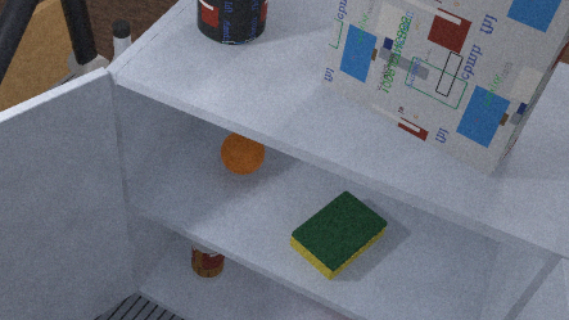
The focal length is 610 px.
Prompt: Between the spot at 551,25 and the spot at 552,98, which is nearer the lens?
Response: spot at 551,25

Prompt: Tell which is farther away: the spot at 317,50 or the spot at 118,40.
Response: spot at 118,40

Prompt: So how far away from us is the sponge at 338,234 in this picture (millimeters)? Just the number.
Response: 789

